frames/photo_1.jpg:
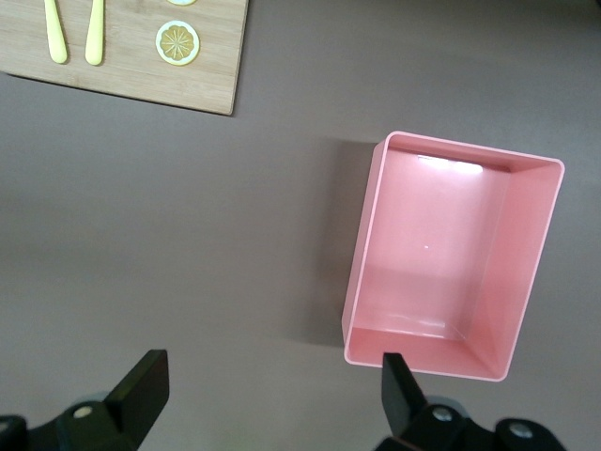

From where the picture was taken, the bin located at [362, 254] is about 498 millimeters away.
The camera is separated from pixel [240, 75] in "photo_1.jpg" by 532 millimeters.
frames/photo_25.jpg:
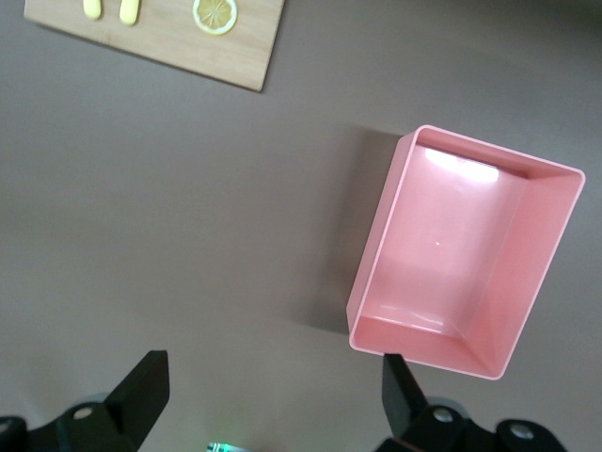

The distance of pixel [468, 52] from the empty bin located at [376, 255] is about 333 millimeters.
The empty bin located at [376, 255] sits 498 millimeters from the camera.
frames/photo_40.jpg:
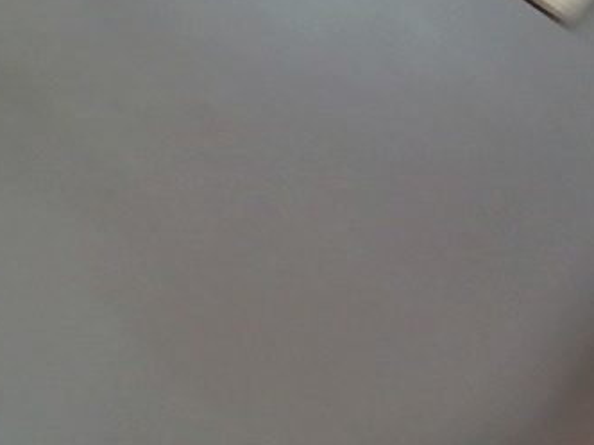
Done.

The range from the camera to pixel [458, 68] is 512 millimeters.
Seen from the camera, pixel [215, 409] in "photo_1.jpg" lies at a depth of 627 millimeters.
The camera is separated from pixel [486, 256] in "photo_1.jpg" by 592 millimeters.
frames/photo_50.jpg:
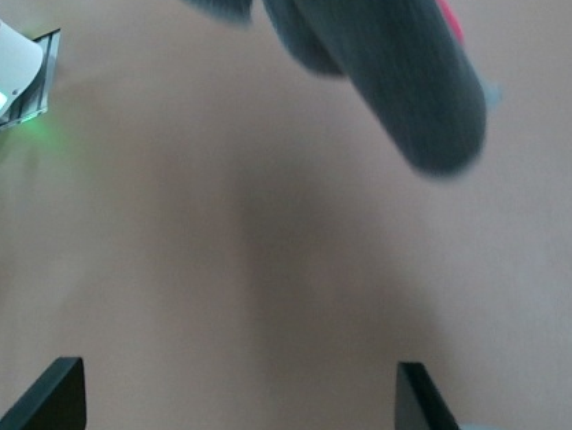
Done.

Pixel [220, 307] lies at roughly 522 millimeters from the camera.
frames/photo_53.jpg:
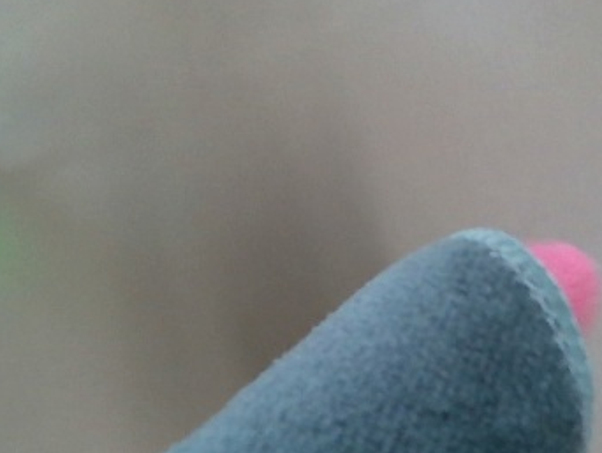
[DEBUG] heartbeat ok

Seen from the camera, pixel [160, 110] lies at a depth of 723 millimeters.
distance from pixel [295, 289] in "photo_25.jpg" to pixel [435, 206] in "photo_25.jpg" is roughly 264 millimeters
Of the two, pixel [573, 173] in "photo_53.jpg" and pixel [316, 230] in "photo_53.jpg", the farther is pixel [316, 230] in "photo_53.jpg".
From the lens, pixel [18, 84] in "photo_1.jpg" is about 523 millimeters away.
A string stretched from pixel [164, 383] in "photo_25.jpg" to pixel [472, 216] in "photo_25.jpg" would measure 556 millimeters.
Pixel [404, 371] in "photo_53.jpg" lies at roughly 104 millimeters from the camera.
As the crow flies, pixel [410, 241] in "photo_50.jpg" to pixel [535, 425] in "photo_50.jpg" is 171 millimeters.
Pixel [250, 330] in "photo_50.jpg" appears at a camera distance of 499 millimeters.
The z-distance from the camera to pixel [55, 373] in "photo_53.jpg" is 627 millimeters.
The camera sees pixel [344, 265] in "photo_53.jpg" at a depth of 549 millimeters.
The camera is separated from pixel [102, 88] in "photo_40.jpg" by 575 millimeters.
